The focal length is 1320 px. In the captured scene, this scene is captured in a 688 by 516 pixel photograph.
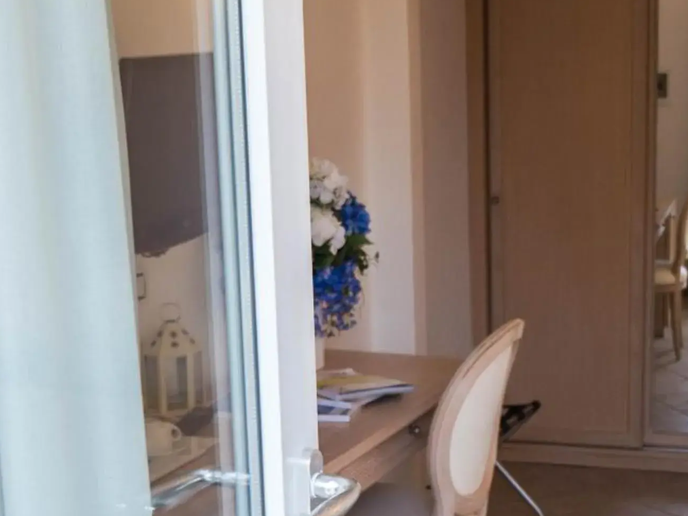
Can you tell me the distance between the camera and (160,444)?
121 centimetres

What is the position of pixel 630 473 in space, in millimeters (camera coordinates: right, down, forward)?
(1049, 792, 4755)

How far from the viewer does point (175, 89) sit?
47.9 inches

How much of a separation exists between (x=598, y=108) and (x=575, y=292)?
0.68 m

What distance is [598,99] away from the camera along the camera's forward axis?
471 centimetres

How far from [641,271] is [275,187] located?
3708 millimetres

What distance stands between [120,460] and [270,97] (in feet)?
1.14

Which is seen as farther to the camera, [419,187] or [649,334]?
[649,334]

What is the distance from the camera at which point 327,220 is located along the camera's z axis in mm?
2768

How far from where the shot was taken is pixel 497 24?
15.8 feet

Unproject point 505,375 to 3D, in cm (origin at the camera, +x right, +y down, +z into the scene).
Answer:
(34, 25, 279)

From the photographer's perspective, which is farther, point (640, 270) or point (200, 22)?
point (640, 270)

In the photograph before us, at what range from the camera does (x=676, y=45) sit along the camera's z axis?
4.60 m

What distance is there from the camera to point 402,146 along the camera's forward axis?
3961 millimetres

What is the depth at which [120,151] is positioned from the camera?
1.17 metres

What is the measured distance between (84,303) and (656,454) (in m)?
3.97

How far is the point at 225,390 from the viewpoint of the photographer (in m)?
1.25

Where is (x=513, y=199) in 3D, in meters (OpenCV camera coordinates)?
(0.63, -0.22, 4.87)

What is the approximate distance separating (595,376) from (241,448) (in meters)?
3.76

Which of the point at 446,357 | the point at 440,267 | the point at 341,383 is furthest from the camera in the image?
the point at 440,267

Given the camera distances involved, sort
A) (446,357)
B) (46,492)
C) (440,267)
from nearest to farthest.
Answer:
(46,492) < (446,357) < (440,267)

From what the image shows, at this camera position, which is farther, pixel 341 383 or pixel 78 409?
pixel 341 383

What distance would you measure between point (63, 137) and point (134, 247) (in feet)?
0.40
